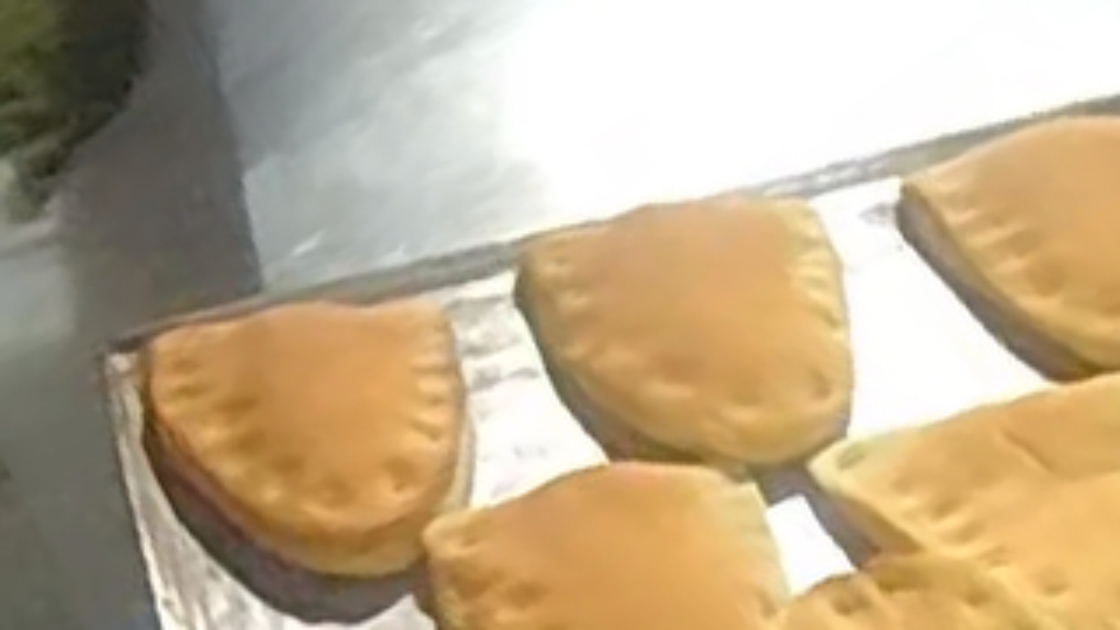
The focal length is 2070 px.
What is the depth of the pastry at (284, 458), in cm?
76.0
